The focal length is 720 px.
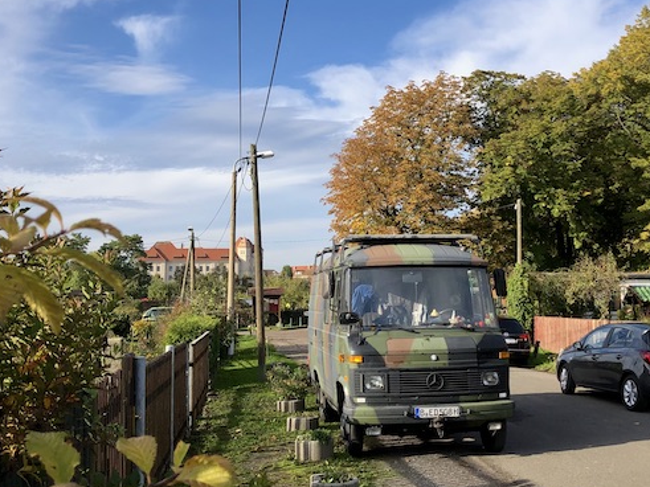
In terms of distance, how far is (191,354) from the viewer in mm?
12147

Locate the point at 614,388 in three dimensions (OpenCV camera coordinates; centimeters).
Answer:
(564, 282, 1389)

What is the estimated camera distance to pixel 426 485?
8019 mm

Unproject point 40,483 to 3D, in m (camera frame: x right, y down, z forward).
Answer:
(-1.35, 1.14, 3.50)

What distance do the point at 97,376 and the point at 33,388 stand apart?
65 centimetres

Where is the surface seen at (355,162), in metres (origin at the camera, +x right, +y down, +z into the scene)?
(1.65, -4.39, 38.61)

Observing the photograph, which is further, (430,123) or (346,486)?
(430,123)

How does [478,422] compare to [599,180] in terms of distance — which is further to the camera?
[599,180]

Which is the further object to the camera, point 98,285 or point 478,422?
point 478,422

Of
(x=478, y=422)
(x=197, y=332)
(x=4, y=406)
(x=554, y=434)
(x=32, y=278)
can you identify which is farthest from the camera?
(x=197, y=332)

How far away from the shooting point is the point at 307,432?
10543 mm

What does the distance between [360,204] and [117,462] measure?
32.5 m

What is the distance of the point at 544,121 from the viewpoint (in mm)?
38594

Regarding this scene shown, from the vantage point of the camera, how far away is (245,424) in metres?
12.3

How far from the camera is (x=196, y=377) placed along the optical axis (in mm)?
13014

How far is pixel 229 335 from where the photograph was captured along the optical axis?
94.7ft

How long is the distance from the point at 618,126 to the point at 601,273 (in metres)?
13.5

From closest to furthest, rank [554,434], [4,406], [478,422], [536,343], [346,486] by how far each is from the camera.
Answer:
1. [4,406]
2. [346,486]
3. [478,422]
4. [554,434]
5. [536,343]

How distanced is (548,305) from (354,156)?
13009 millimetres

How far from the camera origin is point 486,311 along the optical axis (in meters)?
10.1

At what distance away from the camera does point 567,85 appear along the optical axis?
131 feet

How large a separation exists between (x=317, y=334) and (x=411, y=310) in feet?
11.0

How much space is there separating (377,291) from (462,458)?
8.12 feet
